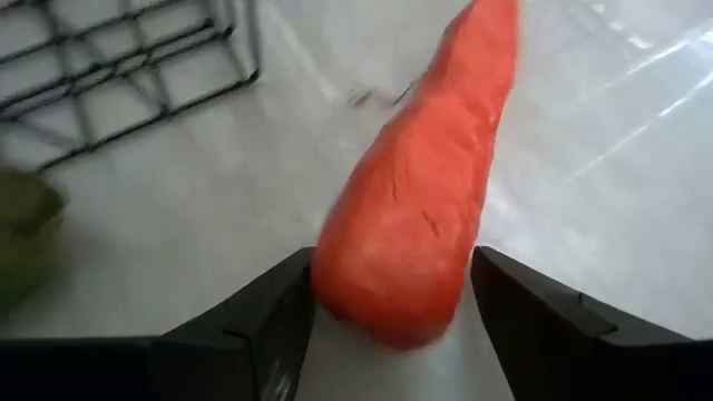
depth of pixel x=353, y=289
Approx. 82 millimeters
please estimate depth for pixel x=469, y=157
Approx. 101 millimeters
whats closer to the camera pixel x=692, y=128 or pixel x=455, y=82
Pixel x=455, y=82
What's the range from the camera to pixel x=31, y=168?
Approx. 130 millimeters
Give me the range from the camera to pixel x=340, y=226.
Approx. 90 millimeters
